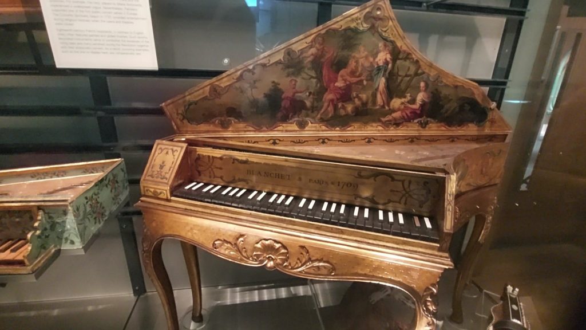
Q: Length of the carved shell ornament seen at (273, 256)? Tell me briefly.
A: The real-world length of the carved shell ornament seen at (273, 256) comes to approximately 12.6 in.
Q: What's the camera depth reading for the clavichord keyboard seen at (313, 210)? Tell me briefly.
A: The camera sees the clavichord keyboard seen at (313, 210) at a depth of 39.8 in.
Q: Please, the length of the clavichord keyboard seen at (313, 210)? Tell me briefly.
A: Lengthwise, the clavichord keyboard seen at (313, 210) comes in at around 27.1 in.
